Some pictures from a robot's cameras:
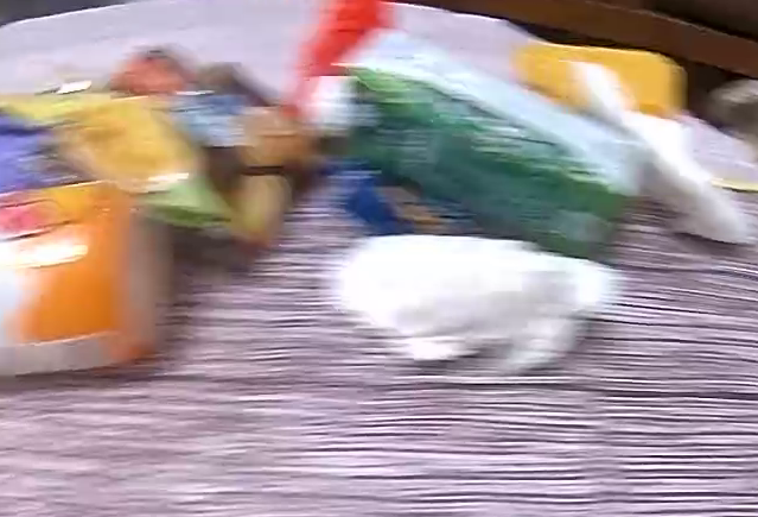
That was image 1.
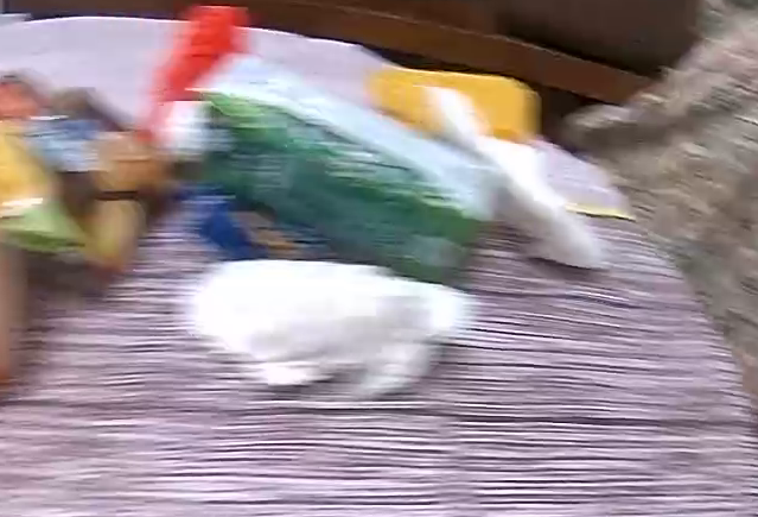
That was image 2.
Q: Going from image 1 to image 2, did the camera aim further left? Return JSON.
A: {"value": "no"}
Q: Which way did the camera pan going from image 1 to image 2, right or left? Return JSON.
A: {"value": "right"}
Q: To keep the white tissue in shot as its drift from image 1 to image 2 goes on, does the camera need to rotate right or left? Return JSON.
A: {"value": "left"}
